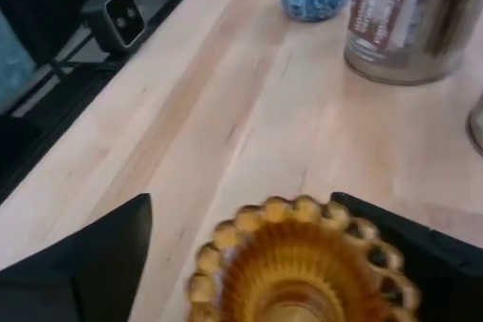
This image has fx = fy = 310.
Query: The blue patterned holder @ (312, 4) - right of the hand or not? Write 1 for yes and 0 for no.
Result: 1
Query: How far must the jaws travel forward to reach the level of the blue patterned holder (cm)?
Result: Looks like 20.3 cm.
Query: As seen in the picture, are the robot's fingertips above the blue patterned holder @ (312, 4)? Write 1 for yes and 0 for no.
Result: 0.
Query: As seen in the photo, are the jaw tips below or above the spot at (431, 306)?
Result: In the photo, the jaw tips are above the spot at (431, 306).
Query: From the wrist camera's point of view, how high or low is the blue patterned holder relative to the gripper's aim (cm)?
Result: Looks like 8.6 cm up.
